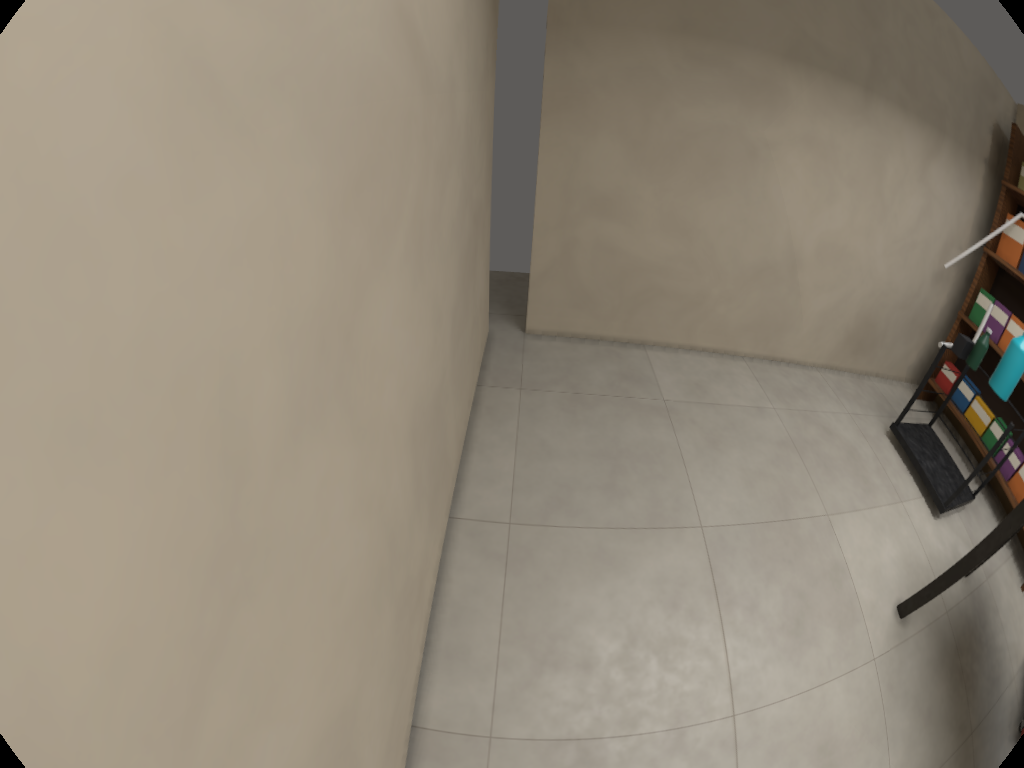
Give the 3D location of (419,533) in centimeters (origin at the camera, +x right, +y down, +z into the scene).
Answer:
(-18.6, 30.0, 69.4)

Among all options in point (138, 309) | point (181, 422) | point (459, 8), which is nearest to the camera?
point (138, 309)

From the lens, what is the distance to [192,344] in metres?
0.150

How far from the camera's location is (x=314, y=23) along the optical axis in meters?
0.162

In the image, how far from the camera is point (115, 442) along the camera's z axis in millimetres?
98

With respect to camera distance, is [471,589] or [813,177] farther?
[813,177]

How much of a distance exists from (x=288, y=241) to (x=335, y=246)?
2.97 inches

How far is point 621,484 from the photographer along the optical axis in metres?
1.141

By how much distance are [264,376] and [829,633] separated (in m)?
1.439

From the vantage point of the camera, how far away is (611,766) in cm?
49.4

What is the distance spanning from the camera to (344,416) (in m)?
0.359

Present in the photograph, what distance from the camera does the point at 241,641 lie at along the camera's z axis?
0.168 meters

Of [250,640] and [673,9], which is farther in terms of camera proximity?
[673,9]

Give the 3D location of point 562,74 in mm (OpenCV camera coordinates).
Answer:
(189, -1157, 1052)

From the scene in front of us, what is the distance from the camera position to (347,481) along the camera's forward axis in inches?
14.54

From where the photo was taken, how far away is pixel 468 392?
1.282 metres

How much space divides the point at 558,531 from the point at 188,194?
106.8 cm

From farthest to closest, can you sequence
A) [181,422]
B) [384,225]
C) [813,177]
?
[813,177] → [384,225] → [181,422]

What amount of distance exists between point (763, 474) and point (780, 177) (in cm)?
127.2

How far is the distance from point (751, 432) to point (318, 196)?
162.6cm

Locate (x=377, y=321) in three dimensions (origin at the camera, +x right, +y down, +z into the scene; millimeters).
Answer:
(-163, -76, 428)

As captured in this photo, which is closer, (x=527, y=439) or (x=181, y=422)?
(x=181, y=422)

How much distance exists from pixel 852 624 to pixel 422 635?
1.311 m
